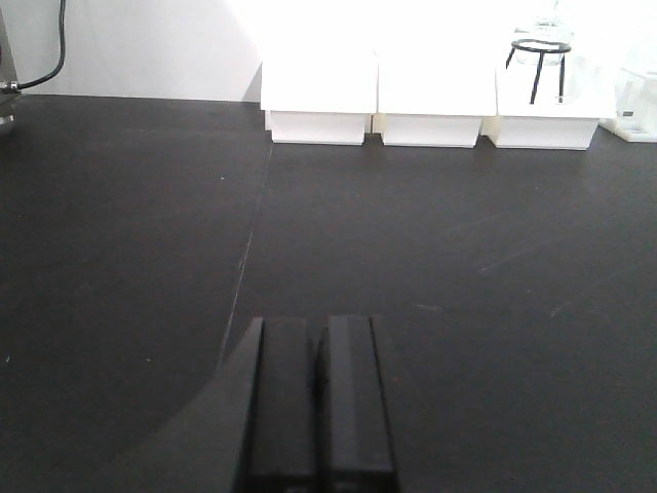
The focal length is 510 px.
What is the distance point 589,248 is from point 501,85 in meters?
0.286

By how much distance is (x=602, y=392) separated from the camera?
0.315 m

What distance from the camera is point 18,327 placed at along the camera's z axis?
35.5cm

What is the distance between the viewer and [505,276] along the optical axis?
42.6 centimetres

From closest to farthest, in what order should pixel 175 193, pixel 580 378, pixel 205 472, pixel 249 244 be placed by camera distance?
pixel 205 472
pixel 580 378
pixel 249 244
pixel 175 193

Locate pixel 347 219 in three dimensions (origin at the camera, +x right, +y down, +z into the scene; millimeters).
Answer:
(34, -4, 510)

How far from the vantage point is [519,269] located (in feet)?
1.430

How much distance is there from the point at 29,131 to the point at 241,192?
36.2 cm

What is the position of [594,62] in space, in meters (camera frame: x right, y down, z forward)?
(0.389, -0.223, 0.702)

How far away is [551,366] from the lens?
335 mm

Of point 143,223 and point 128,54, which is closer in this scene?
point 143,223

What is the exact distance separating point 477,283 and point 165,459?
380 millimetres

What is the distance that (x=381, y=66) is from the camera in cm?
67.5

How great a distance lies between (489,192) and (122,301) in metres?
0.404

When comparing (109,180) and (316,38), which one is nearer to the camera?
(109,180)

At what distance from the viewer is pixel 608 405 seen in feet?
1.007

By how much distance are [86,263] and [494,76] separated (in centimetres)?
54.6

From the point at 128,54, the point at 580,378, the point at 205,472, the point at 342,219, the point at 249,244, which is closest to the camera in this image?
the point at 205,472

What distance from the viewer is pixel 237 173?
0.604 metres

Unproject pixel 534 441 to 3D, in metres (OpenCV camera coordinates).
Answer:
(0.123, 0.121, 0.283)

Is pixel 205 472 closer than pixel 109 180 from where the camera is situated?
Yes

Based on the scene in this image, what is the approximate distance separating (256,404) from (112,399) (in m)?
0.252

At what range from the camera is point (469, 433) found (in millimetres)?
286
